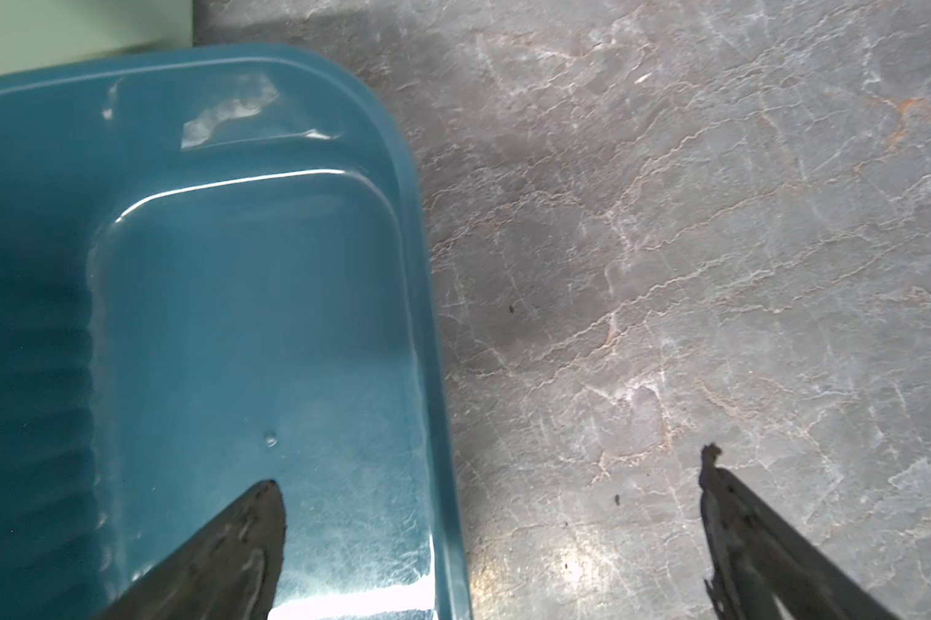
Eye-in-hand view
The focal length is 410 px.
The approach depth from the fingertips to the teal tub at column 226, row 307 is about 0.095 m.
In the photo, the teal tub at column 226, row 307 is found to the left of the gripper.
